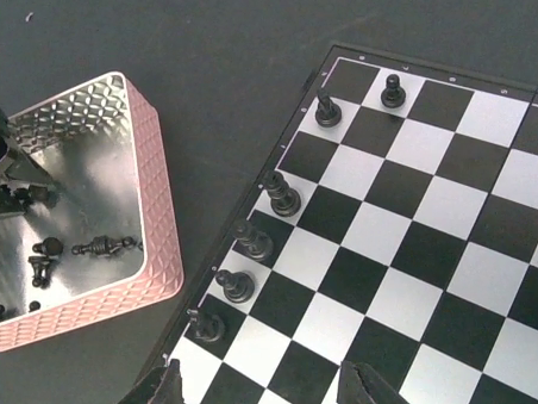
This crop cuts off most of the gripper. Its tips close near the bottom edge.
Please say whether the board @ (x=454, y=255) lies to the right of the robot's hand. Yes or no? Yes.
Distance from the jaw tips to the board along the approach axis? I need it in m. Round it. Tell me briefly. About 0.16 m along the axis.
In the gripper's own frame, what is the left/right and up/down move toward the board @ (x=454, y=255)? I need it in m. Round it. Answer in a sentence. You'd move 0.11 m to the right and 0.06 m down.
